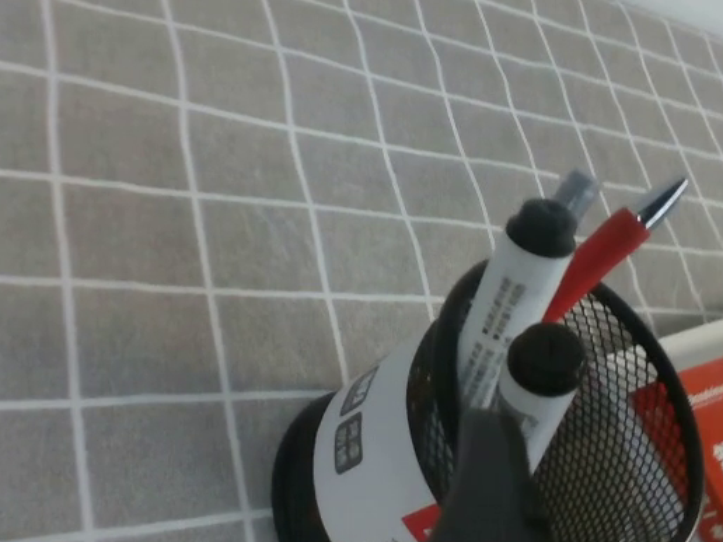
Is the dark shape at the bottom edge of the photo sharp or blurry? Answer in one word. Blurry
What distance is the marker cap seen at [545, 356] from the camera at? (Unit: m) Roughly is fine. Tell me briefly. Maybe 0.16 m.
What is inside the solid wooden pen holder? The holder is black mesh rather than solid wood, and it contains pens and markers.
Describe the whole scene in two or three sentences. A black mesh holder containing pens and markers rests on a grey surface patterned with a grid of white lines. Next to it is a white cylindrical object with a black end, and a red and white item is partly visible at the right edge. A dark, blurry shape intrudes at the bottom of the view.
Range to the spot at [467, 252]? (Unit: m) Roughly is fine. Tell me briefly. It's about 0.38 m away.
